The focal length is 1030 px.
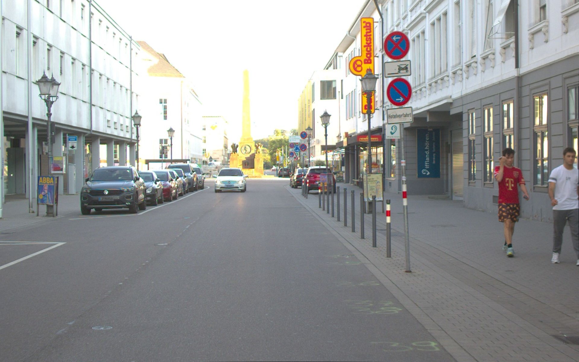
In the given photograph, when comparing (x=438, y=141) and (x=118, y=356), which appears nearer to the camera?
(x=118, y=356)

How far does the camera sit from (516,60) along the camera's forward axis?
29.0 meters

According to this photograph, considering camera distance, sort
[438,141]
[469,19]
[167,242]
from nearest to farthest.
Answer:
[167,242] < [469,19] < [438,141]

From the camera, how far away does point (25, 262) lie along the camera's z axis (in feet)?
54.7

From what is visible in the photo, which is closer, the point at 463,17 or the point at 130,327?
the point at 130,327

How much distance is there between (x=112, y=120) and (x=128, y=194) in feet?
112

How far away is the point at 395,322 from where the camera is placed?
10.3 m

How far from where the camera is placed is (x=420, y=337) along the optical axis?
935cm

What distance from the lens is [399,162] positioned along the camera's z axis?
58.3m

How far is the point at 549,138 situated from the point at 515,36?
4588 millimetres

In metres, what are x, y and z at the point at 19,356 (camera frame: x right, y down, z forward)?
(-2.15, 1.42, 8.26)

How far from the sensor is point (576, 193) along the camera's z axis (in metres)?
15.4

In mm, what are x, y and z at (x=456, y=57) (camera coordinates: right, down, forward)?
(6486, -4557, 39650)

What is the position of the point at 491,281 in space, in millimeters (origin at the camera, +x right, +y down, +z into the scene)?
(2792, 1413, 14117)

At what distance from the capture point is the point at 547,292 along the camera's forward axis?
12.7 m

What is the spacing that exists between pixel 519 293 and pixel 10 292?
631 cm

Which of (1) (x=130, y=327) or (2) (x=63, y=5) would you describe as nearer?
(1) (x=130, y=327)

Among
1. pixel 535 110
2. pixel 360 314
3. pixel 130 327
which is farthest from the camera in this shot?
pixel 535 110

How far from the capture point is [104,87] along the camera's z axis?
6392 cm

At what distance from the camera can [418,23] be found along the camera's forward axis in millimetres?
48354

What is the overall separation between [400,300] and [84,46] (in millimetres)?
47367

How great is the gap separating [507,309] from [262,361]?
13.8ft

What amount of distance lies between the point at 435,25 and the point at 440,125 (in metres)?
8.27
